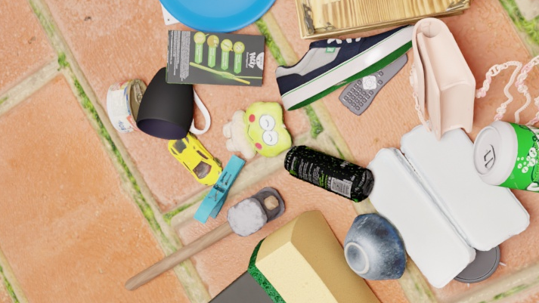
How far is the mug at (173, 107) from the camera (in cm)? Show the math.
Opposite edges: (135, 119), (210, 119)
Physical size ≈ 12.0 cm
Size in the image = 210 − 135 = 75 px
Focal length ≈ 690 px
Depth = focal length × physical size ÷ size in the image = 690 × 12.0 ÷ 75 = 110.4 cm
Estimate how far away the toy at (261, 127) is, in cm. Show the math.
Opposite edges: (223, 133), (290, 133)
Physical size ≈ 10.6 cm
Size in the image = 290 − 223 = 67 px
Depth = focal length × physical size ÷ size in the image = 690 × 10.6 ÷ 67 = 109.2 cm
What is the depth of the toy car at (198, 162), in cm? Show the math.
Opposite edges: (169, 139), (213, 184)
Physical size ≈ 10.3 cm
Size in the image = √((213 − 169)² + (184 − 139)²) = 63 px
Depth = focal length × physical size ÷ size in the image = 690 × 10.3 ÷ 63 = 112.8 cm
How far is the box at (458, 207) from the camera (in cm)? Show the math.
Opposite edges: (404, 135), (488, 250)
Physical size ≈ 20.4 cm
Size in the image = √((488 − 404)² + (250 − 135)²) = 142 px
Depth = focal length × physical size ÷ size in the image = 690 × 20.4 ÷ 142 = 99.1 cm
